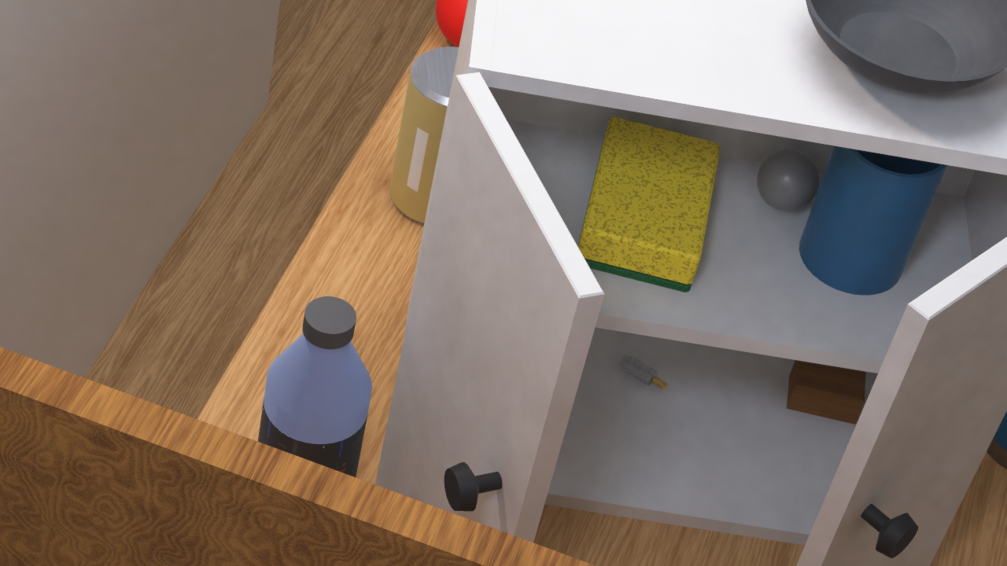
Query: Any idea how far the bowl @ <916, 41> is from the mug @ <867, 218>? Use metres. No need to be exact.
Result: 0.1
Query: Any idea how far the point at <317, 310> is from the point at <255, 363>? Use metres. No need to be exact.
Result: 0.2
Query: Any idea how far the point at <691, 397> is from the block @ <826, 391>? Use metres. No need to be exact.
Result: 0.1
Query: Any idea how far the point at <772, 208> is from the sponge @ <649, 204>? Use metres. No need to be exact.
Result: 0.1
Query: Any idea how far the point at <795, 401> is from the point at <333, 549>? Use metres. No need to be exact.
Result: 0.7
Query: What is the depth value of the bowl @ <916, 41>? Use metres. No need to be exact.
Result: 1.3
